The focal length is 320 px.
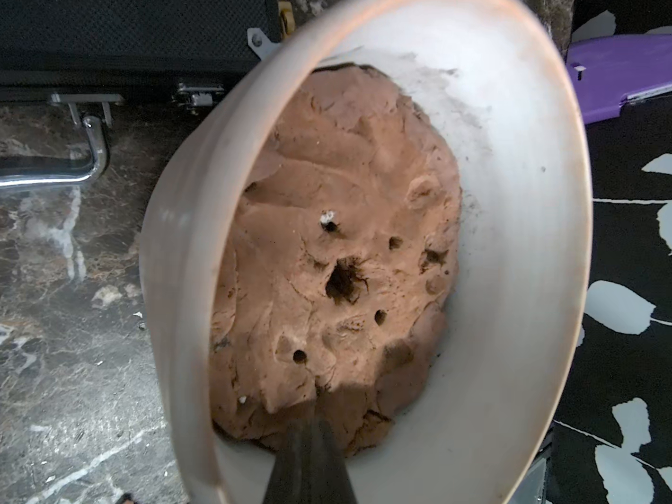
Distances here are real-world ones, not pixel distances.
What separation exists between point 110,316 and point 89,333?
15mm

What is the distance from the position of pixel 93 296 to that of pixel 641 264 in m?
0.715

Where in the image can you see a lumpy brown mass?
[334,274]

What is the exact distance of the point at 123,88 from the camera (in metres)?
0.154

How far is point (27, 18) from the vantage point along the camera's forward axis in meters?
0.116

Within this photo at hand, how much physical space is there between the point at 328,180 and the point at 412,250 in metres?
0.050

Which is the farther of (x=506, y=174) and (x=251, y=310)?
(x=506, y=174)

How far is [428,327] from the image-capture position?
0.161 meters

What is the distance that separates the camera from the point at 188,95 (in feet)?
0.554

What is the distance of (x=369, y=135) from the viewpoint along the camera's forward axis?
124 mm

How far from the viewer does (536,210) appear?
149 millimetres

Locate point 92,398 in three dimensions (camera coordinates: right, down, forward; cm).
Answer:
(-15.7, 8.8, 19.1)

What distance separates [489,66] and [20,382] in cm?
27.4

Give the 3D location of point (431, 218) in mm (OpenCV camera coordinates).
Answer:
(42, -14, 146)

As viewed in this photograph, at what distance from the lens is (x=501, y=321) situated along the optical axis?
0.555 feet

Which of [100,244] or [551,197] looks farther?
[100,244]

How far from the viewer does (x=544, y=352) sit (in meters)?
0.159
